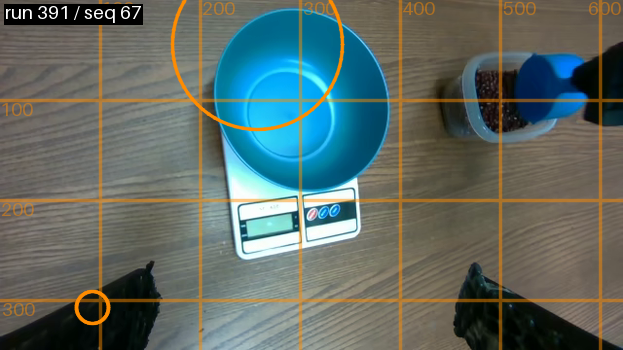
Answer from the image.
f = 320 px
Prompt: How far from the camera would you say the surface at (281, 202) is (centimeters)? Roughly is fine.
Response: 35 cm

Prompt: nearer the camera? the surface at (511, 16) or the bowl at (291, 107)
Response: the bowl at (291, 107)

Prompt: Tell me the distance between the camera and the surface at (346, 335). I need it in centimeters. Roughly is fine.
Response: 39 cm

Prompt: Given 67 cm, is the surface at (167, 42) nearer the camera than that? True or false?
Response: true

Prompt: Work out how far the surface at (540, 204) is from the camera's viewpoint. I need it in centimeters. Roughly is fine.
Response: 53 cm

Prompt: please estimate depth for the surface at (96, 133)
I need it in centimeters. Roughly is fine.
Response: 31 cm

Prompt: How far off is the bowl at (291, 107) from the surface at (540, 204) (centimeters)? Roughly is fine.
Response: 47 cm

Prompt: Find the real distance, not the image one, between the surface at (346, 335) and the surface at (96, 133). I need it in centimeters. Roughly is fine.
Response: 36 cm

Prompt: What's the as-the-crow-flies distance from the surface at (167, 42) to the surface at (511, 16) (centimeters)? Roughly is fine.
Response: 54 cm

